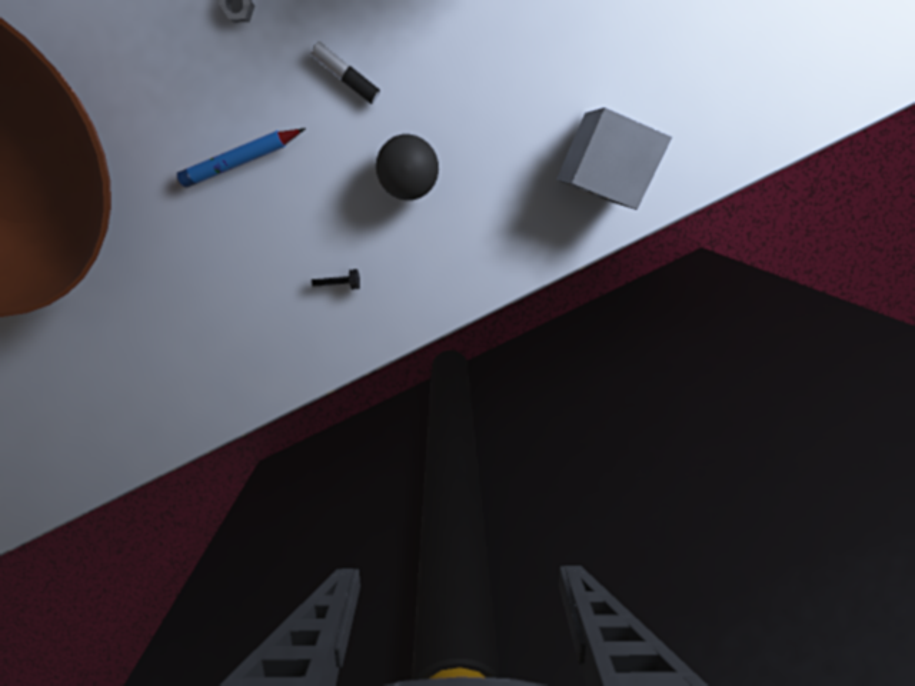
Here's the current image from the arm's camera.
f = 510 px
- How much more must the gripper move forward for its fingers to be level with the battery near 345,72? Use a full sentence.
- Depth-wise, along the approach, the battery near 345,72 lies in front of the fingers by 252 millimeters.
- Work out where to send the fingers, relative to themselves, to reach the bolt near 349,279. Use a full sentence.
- Seen from the gripper's frame, the fingertips reach the bolt near 349,279 by moving 73 millimeters left, 15 millimeters up and 252 millimeters forward.
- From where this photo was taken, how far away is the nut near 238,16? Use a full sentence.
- Looking through the camera, the nut near 238,16 is about 296 millimeters away.
